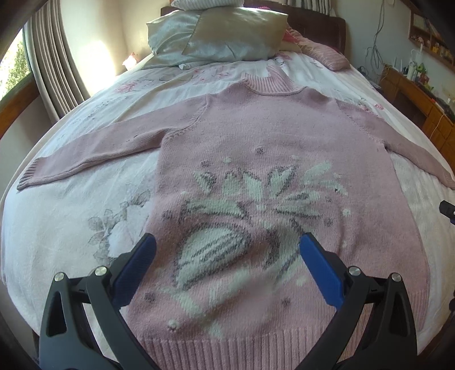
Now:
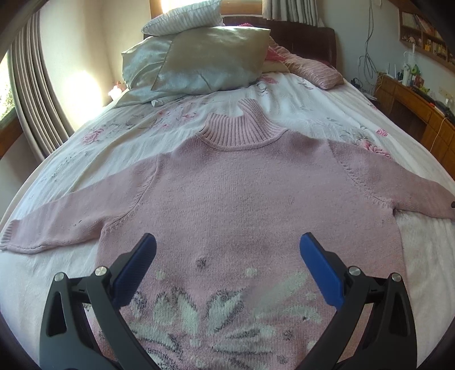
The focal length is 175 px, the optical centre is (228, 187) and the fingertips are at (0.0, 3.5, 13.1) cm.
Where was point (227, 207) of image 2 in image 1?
[271, 122]
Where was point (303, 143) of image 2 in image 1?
[317, 96]
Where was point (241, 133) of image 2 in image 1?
[272, 86]
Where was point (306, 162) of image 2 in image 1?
[320, 108]
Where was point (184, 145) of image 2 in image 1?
[230, 87]
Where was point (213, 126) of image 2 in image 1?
[250, 79]
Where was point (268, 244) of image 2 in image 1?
[303, 145]
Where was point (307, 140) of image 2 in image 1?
[320, 95]
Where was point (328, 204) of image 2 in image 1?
[338, 131]
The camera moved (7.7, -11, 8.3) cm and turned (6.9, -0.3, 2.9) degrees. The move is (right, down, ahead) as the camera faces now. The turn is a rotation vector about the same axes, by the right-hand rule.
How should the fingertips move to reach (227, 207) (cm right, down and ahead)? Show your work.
In image 1: (271, 122)
Lens distortion: too large to triangulate
Depth by eye ≈ 22.6 cm
Right of the camera = (x - centre x) × depth / focal length = (227 - 228) × 22.6 / 175 = -0.1 cm
Down from the camera = (y - centre y) × depth / focal length = (207 - 187) × 22.6 / 175 = 2.6 cm
Offset = (right, down, depth) - fingertips = (-0.1, 2.6, 22.6) - (0.0, 3.5, 13.1) = (-0.1, -0.9, 9.5) cm
Is that point where the fingertips would close? no
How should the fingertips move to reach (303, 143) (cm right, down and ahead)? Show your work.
In image 1: (317, 96)
Lens distortion: too large to triangulate
Depth by eye ≈ 28.8 cm
Right of the camera ≈ 13.5 cm
Down from the camera ≈ -7.9 cm
Offset = (right, down, depth) - fingertips = (13.5, -7.9, 28.8) - (0.0, 3.5, 13.1) = (13.5, -11.4, 15.7) cm
Is that point where the fingertips would close? no
